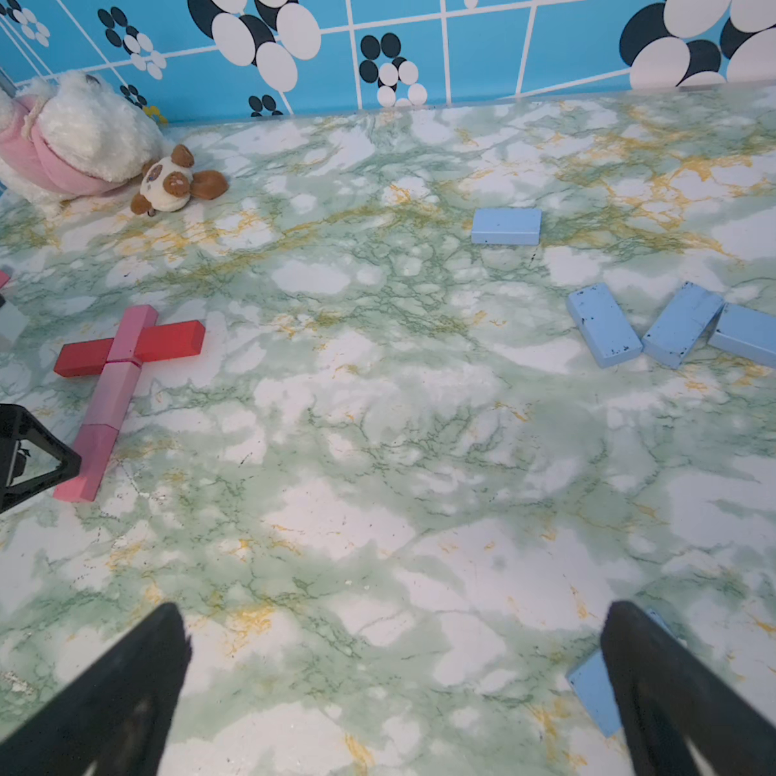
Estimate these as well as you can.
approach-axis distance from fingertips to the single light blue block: 342 mm
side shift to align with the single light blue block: Right: 107 mm
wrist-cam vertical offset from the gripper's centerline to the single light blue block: Up: 28 mm
